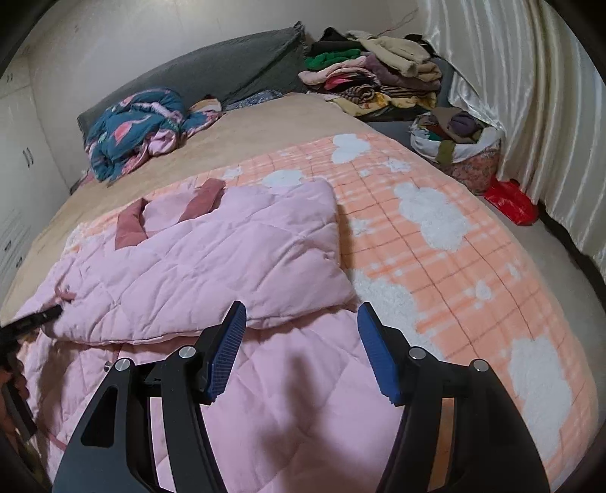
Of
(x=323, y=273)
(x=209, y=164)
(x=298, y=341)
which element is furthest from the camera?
(x=209, y=164)

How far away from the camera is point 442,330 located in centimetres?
17.2

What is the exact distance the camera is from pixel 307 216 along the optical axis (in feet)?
0.765

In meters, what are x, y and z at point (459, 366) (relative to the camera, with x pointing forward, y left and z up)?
(0.065, -0.060, -0.045)

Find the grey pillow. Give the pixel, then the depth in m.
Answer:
[212,72], 1.311 m

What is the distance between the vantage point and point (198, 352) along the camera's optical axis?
0.074 m

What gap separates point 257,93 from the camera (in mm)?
1463

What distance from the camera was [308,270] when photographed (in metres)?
0.191

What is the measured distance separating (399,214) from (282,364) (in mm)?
245

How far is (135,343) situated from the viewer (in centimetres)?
15.9

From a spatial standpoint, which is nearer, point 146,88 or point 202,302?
point 202,302

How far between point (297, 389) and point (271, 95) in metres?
1.764

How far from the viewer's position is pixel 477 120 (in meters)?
0.844

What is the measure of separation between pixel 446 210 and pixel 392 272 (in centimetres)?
14.4

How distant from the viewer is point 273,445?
109 millimetres

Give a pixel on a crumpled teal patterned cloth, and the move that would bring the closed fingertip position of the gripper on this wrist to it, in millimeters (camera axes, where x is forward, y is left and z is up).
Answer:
(133,129), offset (663, 820, 613)

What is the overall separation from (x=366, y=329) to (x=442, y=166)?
129.5 centimetres

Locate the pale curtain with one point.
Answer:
[530,95]

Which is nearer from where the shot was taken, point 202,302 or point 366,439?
point 366,439

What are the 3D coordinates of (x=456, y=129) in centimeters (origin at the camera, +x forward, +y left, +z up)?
(90.9, -82.3, 63.1)
